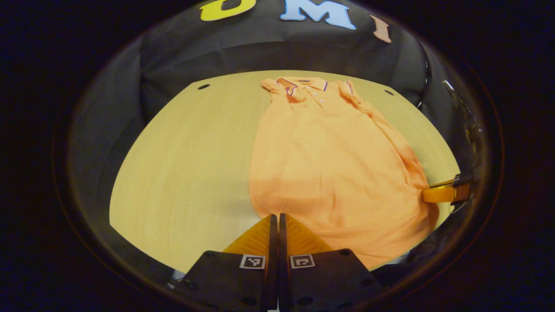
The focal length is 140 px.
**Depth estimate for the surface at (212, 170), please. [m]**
0.210

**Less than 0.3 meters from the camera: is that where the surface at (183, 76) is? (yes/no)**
no

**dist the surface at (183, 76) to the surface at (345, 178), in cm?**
94.3

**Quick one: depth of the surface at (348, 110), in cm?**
30.1

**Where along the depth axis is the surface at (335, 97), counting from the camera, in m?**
0.348

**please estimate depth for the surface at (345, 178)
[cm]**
18.6

